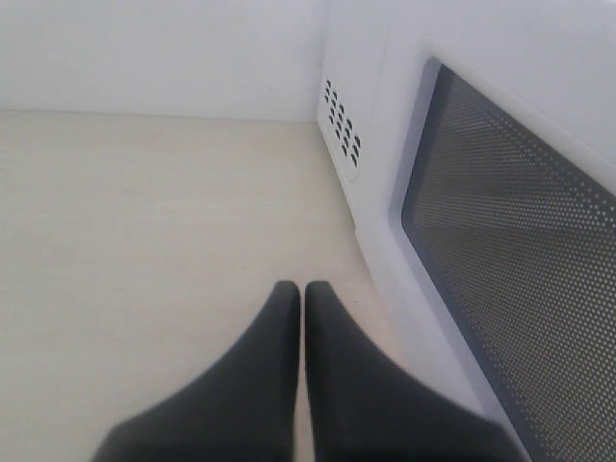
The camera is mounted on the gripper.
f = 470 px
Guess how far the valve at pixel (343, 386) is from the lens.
Not found.
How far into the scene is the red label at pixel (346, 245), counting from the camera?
Not in the image.
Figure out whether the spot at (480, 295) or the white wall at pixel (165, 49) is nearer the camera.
The spot at (480, 295).
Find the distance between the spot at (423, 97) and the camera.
32.3 cm.
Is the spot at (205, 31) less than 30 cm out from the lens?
No.
